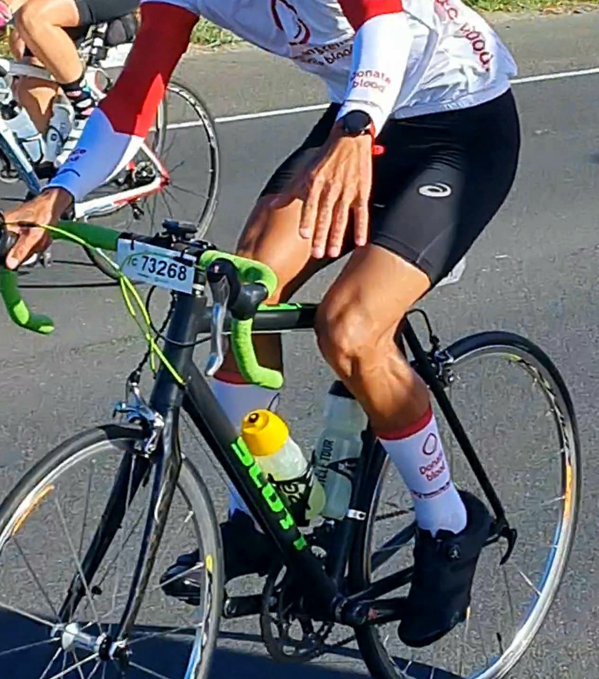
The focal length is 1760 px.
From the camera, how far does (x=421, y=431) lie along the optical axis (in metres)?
3.82

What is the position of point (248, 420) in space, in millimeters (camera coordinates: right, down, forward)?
(-106, 169, 3650)

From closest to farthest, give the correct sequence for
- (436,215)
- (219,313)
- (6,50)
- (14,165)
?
(219,313) → (436,215) → (14,165) → (6,50)

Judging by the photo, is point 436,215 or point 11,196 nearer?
point 436,215

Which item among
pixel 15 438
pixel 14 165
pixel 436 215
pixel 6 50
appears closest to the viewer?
pixel 436 215

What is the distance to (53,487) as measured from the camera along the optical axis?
3.28 meters

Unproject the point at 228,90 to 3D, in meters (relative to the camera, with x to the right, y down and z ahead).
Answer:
(-0.49, -1.73, 12.18)

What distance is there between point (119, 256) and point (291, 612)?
95 cm

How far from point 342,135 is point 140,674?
1.23 meters

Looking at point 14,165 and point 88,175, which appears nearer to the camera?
point 88,175

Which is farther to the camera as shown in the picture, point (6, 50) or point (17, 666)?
point (6, 50)

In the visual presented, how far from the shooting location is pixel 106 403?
243 inches

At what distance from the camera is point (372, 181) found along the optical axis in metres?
3.75

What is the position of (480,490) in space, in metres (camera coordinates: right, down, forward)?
(0.45, 0.37, 4.39)

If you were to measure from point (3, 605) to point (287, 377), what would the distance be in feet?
10.4

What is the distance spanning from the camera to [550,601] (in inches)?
179

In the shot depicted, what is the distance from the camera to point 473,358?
4.17m

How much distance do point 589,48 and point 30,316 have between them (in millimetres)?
11321

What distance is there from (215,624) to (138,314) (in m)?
0.70

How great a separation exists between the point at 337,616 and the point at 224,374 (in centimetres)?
58

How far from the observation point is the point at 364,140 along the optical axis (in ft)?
10.8

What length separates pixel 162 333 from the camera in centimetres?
338

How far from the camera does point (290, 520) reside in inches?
146
